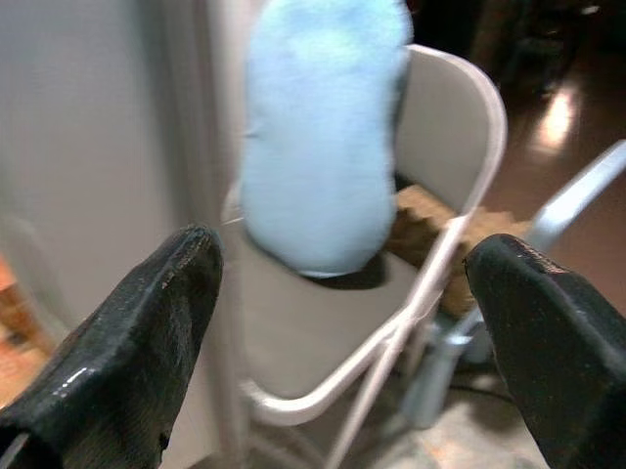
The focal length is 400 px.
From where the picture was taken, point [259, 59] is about 62.1 cm away.
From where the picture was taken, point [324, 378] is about 51.9 cm away.
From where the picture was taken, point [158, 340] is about 6.6 cm away.
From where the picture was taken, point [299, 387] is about 50.7 cm away.
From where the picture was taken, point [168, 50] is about 21.4 cm away.
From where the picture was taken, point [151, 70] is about 21.8 cm away.
